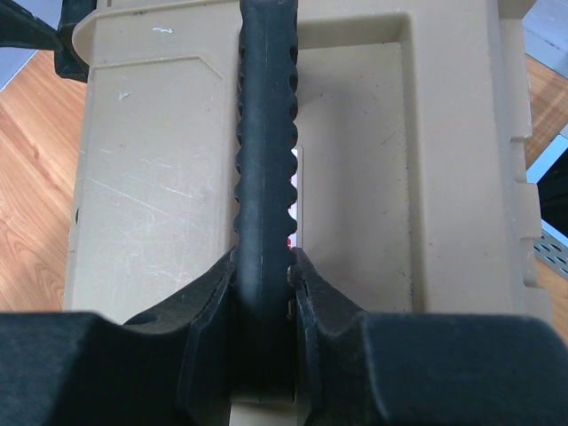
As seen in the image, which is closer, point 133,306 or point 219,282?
point 219,282

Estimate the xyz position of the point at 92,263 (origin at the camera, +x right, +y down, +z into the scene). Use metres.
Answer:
(-0.088, 0.025, 0.160)

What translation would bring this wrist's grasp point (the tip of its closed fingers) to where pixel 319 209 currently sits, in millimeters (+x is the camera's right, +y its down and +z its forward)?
(24, -20, 16)

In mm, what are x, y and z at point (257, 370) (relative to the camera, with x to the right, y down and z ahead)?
(-7, 48, 103)

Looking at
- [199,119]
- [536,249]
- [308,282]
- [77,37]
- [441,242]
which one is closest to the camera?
[308,282]

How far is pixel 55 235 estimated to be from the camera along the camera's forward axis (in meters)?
0.413

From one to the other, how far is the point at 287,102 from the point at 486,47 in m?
0.100

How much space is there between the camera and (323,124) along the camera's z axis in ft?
0.558

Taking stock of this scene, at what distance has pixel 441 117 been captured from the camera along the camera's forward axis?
0.148 meters

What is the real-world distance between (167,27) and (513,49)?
169 mm

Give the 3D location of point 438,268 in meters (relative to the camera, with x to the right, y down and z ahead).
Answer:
(0.063, 0.023, 0.138)

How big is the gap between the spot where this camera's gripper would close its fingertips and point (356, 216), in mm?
46

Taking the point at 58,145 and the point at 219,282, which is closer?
the point at 219,282

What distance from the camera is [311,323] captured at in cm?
7.2

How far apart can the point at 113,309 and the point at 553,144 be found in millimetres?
314

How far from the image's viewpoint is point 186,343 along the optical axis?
0.062 m

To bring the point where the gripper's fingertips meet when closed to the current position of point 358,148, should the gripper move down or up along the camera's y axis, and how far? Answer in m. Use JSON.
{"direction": "up", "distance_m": 0.049}

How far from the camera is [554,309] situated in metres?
0.316

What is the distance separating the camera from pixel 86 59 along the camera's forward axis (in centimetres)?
19.1

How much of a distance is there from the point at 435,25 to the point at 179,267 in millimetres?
158

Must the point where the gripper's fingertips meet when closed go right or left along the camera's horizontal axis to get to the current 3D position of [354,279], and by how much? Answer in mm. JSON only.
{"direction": "right", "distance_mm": 40}

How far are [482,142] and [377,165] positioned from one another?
0.144 feet

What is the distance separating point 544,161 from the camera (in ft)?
0.843

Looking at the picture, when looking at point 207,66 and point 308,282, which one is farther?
point 207,66

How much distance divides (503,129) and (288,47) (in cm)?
9.7

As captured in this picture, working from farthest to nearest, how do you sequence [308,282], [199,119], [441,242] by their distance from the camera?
[199,119]
[441,242]
[308,282]

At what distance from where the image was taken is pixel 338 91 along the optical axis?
0.172 m
